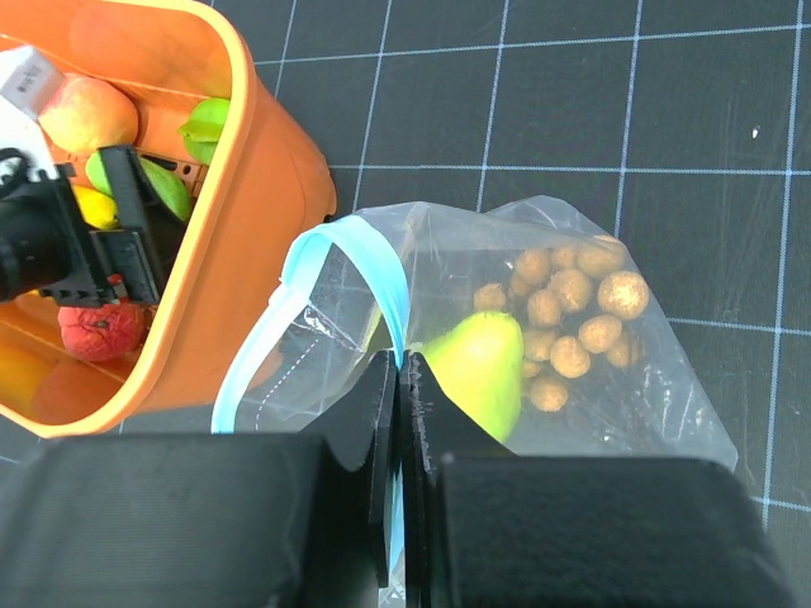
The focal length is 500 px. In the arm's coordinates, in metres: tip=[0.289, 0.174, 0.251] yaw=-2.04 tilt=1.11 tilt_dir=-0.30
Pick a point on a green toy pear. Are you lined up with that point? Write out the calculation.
Green toy pear: at (477, 360)
Spot straight below the gripper: (475, 381)
Offset right in the image ≈ 0.000 m
Offset up in the image ≈ 0.011 m
Image right, in the arm's axes = (cos(yaw), sin(yaw)) = (cos(-2.04), sin(-2.04)) = (-0.452, -0.892)
Image up, in the arm's axes = (-sin(yaw), cos(yaw)) = (0.892, -0.452)
Move = offset right × image right + offset up × image up = 0.000 × (-0.452, -0.892) + 0.011 × (0.892, -0.452) = (0.010, -0.005) m
Target = tip + move = (0.289, 0.174) + (0.010, -0.005) = (0.299, 0.169) m
Length of the move = √(0.010² + (-0.005)²) = 0.011 m
Lined up (within 0.02 m)? 0.011 < 0.02, so yes
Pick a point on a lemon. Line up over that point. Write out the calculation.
Lemon: at (99, 212)
Spot straight below the gripper: (475, 381)
Offset right in the image ≈ -0.335 m
Offset up in the image ≈ 0.152 m
Image right, in the arm's axes = (cos(yaw), sin(yaw)) = (cos(-2.04), sin(-2.04)) = (-0.452, -0.892)
Image up, in the arm's axes = (-sin(yaw), cos(yaw)) = (0.892, -0.452)
Move = offset right × image right + offset up × image up = -0.335 × (-0.452, -0.892) + 0.152 × (0.892, -0.452) = (0.287, 0.230) m
Target = tip + move = (0.289, 0.174) + (0.287, 0.230) = (0.576, 0.404) m
Length of the move = √(0.287² + 0.230²) = 0.368 m
Lined up to begin with (within 0.02 m)? 0.368 ≥ 0.02, so no
